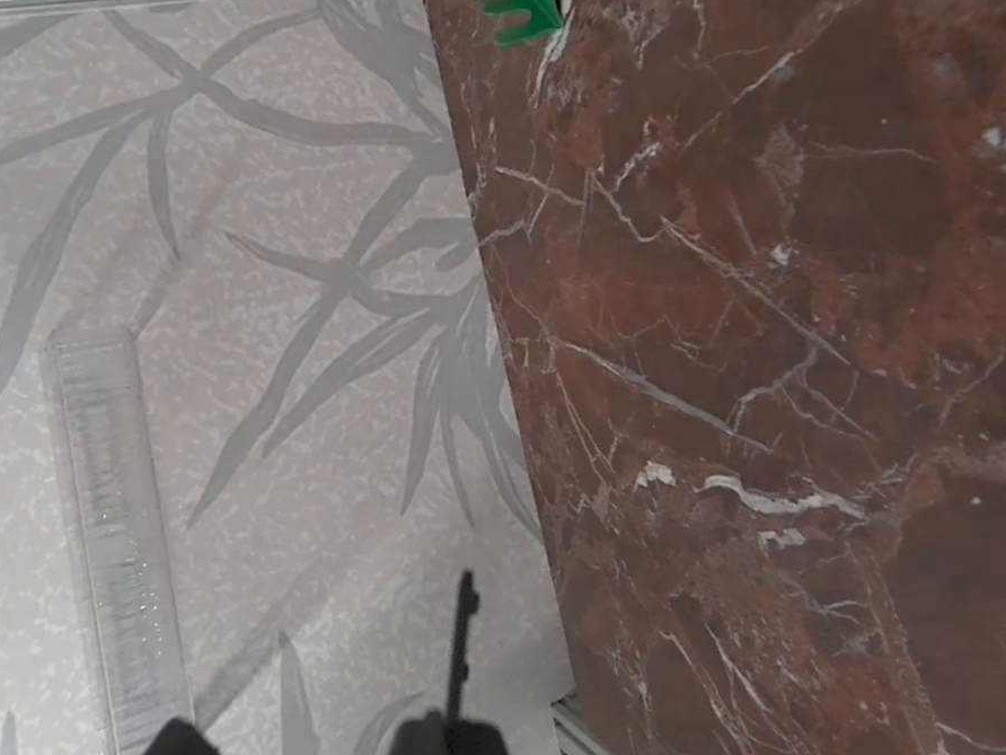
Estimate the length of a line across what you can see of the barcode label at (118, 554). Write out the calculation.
True size: about 7.7 cm
Opposite edges: (72, 562), (164, 548)
Apparent size = sqrt((164 - 72)^2 + (562 - 548)^2) = 93 px
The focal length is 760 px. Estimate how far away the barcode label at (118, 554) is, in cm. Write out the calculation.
Depth = focal length * true size / apparent size = 760 * 7.7 / 93 = 62.9 cm
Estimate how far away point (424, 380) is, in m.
0.758
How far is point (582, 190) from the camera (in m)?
0.517
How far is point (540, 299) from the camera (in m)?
0.609
